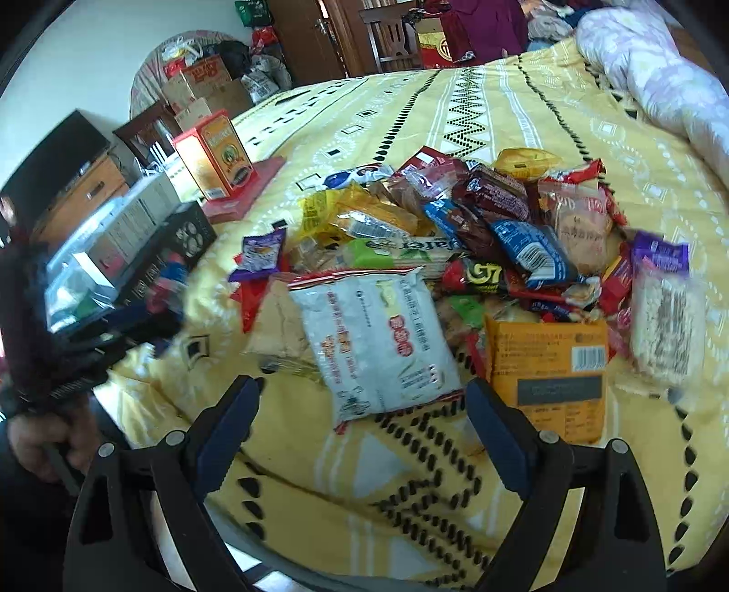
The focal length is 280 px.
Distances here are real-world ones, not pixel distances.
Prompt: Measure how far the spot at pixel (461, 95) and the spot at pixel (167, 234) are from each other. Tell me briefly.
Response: approx 67.1 cm

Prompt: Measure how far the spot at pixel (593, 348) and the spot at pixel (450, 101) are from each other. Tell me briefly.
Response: approx 60.3 cm

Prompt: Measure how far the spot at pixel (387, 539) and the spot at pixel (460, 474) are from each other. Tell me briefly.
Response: approx 6.0 cm

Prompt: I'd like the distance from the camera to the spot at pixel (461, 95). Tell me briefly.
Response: Roughly 50.6 cm.

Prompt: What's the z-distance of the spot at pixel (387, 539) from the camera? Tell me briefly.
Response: Roughly 11.9 cm from the viewpoint.

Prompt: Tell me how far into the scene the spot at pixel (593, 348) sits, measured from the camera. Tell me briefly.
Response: Roughly 11.9 cm.

